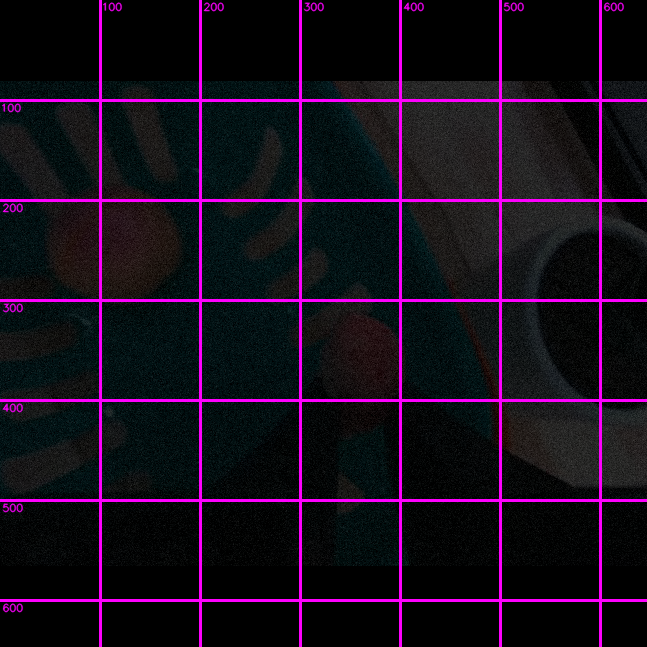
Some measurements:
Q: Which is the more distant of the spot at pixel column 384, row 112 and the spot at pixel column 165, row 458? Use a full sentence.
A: Comparing how far the spot at pixel column 384, row 112 and the spot at pixel column 165, row 458 are from the camera, the farther is the spot at pixel column 384, row 112.
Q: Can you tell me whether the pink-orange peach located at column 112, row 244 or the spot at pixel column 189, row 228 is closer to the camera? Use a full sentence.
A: Measured from the camera, the closer of the pink-orange peach located at column 112, row 244 and the spot at pixel column 189, row 228 is the pink-orange peach located at column 112, row 244.
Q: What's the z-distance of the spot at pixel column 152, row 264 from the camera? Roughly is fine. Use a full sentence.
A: The camera is separated from the spot at pixel column 152, row 264 by 189 millimetres.
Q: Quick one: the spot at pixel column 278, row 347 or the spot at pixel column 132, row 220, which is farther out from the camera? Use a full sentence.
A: In this photo, of the spot at pixel column 132, row 220 and the spot at pixel column 278, row 347, the more distant one is the spot at pixel column 278, row 347.
